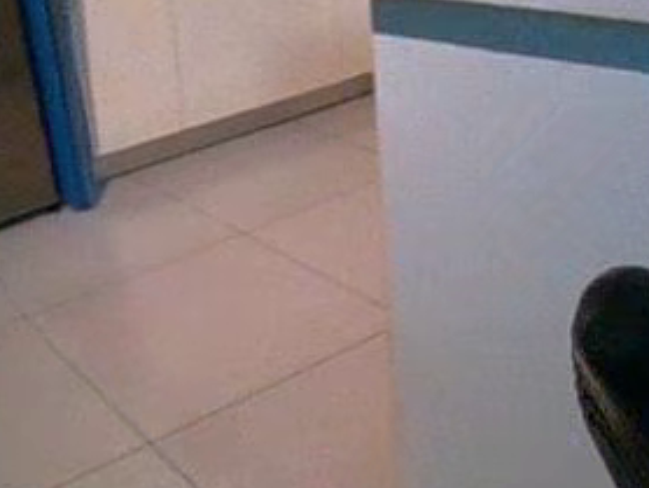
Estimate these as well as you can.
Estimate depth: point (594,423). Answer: It's roughly 0.105 metres from the lens.
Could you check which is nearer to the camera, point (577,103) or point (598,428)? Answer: Point (598,428), I think.
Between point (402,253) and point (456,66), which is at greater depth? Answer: Farther: point (402,253)
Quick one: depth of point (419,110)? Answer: I'd say 0.831 metres.
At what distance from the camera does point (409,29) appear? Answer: It's about 0.803 metres away.
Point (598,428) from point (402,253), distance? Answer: 0.809 metres or so.
